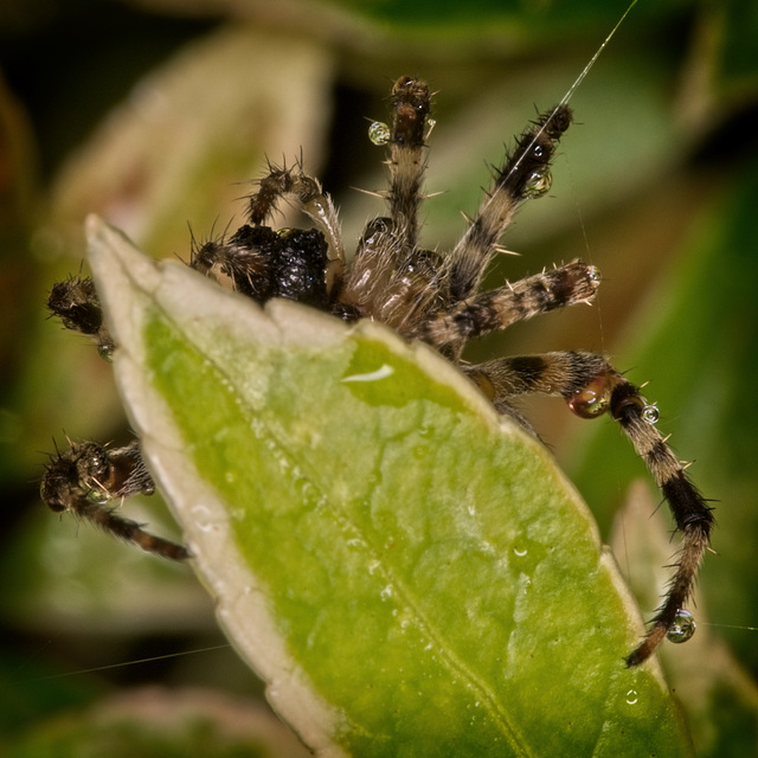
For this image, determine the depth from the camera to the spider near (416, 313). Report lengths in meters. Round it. roughly 0.04 m
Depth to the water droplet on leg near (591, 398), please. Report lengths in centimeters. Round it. roughly 4 cm
